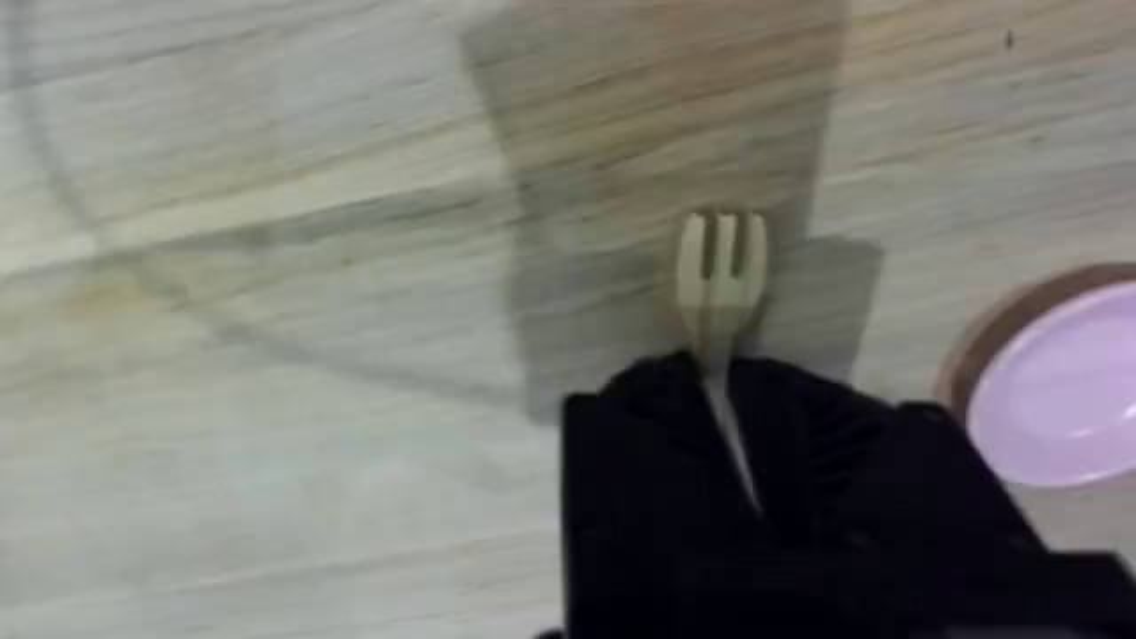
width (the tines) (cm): 2.8
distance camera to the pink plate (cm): 20.8
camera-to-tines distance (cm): 18.7
